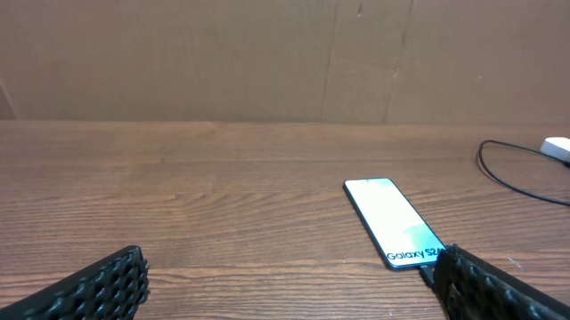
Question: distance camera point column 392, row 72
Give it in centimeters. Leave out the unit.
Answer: 59.2

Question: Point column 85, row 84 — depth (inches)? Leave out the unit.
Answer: 21.8

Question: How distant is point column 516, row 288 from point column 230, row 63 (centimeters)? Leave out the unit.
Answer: 55.6

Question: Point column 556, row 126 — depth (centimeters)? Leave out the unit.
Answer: 68.5

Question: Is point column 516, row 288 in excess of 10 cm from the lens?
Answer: No

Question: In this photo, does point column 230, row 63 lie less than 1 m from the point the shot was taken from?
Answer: Yes

